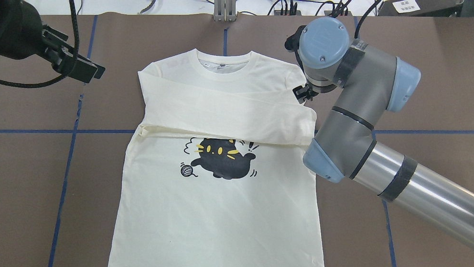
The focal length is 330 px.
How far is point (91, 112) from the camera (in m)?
0.915
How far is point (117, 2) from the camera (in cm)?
119.9
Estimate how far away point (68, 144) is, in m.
0.886
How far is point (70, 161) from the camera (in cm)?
86.1
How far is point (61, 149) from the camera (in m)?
0.874
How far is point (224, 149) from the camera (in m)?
0.877
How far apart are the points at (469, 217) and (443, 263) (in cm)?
37.2
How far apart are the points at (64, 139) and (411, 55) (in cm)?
101.5
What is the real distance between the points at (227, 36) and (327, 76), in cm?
54.9
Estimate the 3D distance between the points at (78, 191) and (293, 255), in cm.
55.0
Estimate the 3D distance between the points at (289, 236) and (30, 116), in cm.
75.6
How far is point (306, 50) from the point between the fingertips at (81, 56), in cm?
36.3
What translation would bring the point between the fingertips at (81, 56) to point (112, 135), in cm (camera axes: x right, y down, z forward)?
-7.7, 9.1, 34.7
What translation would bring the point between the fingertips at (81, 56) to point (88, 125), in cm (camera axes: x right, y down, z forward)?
-14.3, 6.2, 35.3
